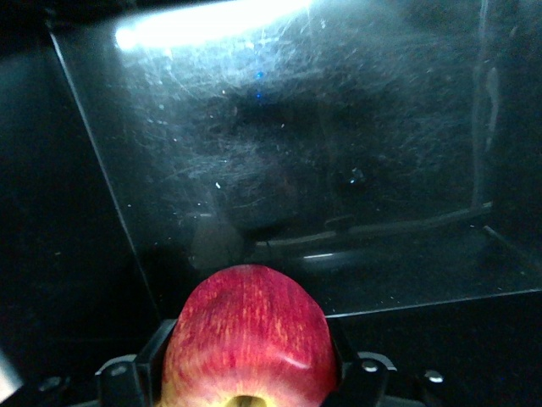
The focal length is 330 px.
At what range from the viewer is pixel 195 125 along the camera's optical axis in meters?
0.18

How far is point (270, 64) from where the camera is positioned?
0.17m

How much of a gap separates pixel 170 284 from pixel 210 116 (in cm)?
12.0

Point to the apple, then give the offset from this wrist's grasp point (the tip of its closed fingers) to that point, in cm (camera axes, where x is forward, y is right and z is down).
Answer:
[247,340], offset (-5.4, 0.2, -1.7)

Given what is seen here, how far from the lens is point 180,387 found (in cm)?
10.8

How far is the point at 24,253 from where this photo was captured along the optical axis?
0.14 metres

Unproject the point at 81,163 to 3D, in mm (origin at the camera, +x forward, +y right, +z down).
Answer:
(176, -104, -24)

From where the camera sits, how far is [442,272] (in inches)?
9.02

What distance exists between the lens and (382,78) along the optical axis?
6.91 inches

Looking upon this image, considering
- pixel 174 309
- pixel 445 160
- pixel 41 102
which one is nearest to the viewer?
pixel 41 102

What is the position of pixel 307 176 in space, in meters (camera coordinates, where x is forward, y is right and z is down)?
(0.198, 0.021, -0.018)

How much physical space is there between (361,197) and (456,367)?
0.12 metres

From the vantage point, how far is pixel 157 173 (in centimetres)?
19.5

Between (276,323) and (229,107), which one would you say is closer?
(276,323)

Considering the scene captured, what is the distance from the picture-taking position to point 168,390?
11.2 centimetres

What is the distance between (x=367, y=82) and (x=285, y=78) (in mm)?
44

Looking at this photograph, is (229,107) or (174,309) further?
(174,309)

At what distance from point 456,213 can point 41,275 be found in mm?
231
